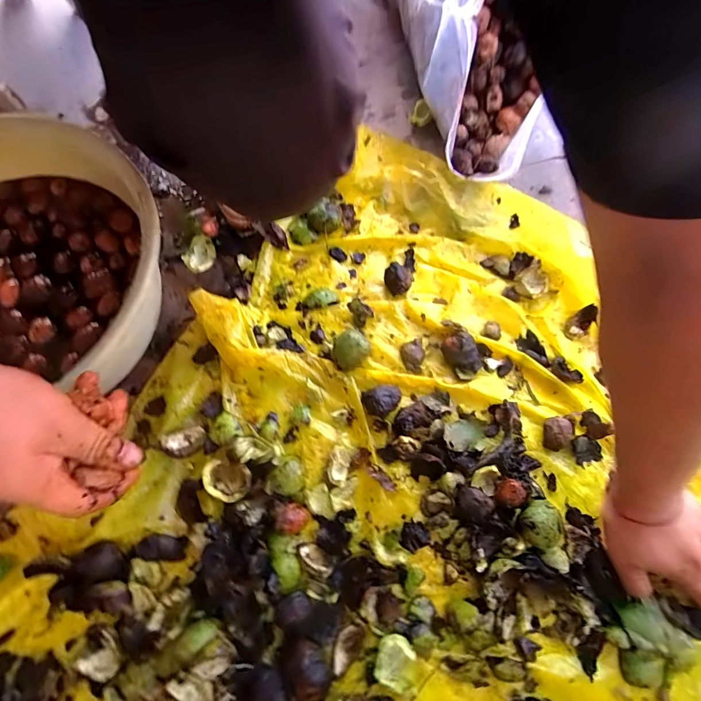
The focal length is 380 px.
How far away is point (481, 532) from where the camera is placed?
0.38 meters

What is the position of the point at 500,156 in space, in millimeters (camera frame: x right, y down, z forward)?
(197, -255, 495)

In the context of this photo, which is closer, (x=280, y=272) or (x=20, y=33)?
(x=280, y=272)

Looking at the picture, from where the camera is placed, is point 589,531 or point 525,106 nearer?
point 589,531

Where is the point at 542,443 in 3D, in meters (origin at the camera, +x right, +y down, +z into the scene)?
(0.217, 0.105, 0.427)

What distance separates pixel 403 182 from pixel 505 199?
135 millimetres

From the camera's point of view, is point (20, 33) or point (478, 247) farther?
point (20, 33)

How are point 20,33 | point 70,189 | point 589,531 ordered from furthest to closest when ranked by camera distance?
point 20,33, point 70,189, point 589,531

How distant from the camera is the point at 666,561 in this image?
0.34m

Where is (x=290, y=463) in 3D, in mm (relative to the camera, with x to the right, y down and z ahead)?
(-65, 122, 408)

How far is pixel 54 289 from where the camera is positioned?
0.41m

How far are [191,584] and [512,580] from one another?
32.5 centimetres

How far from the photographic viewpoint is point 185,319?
19.01 inches

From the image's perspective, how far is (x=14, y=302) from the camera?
407mm

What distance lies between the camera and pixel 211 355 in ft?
1.51

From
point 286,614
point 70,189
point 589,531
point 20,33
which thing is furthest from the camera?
point 20,33

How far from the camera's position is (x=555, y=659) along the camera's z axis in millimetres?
364

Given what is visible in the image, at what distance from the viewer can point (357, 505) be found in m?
0.41

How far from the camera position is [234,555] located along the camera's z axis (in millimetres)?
365

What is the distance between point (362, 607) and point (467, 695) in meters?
0.12

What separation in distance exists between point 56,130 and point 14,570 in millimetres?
468

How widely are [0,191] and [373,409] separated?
0.51 m

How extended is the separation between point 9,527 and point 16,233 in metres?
0.32
